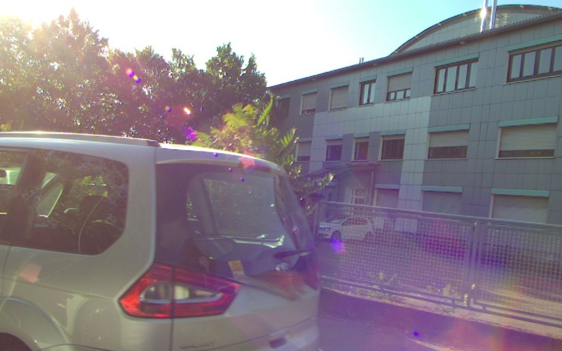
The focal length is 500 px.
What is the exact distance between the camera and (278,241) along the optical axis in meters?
2.63

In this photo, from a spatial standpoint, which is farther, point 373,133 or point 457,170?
point 373,133

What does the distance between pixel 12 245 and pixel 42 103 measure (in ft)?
106

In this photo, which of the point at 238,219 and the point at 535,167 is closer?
the point at 238,219

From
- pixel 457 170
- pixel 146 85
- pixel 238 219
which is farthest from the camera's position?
pixel 146 85

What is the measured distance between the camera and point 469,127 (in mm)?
24952

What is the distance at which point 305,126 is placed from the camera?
36753 mm

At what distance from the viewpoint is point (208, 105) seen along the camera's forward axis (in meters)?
35.8

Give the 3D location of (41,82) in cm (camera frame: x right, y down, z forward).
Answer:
(-1422, -523, 2947)

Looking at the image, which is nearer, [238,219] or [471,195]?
[238,219]

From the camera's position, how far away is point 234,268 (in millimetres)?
3483

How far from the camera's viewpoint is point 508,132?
76.9 ft

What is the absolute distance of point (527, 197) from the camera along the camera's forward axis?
22.3 meters

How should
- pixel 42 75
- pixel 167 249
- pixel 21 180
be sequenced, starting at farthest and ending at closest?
pixel 42 75 → pixel 21 180 → pixel 167 249

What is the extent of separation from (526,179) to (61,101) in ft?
91.2

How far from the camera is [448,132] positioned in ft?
86.1

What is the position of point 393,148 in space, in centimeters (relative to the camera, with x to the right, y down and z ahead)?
(773, -172, 3460)

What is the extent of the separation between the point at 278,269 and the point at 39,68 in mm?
33063

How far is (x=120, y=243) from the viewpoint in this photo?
2.13 m

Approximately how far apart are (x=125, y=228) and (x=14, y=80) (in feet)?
105

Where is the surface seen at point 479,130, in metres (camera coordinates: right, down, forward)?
(9.63, -2.04, 24.46)

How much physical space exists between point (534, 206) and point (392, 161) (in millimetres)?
8667

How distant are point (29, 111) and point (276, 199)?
31.2 metres
